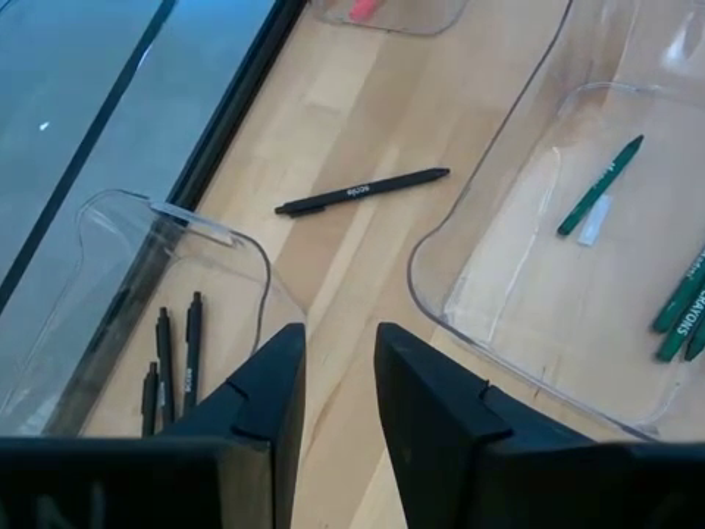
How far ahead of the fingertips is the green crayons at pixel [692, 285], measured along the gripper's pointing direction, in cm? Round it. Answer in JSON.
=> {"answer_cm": 18}
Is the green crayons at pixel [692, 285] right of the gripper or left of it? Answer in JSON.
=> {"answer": "right"}
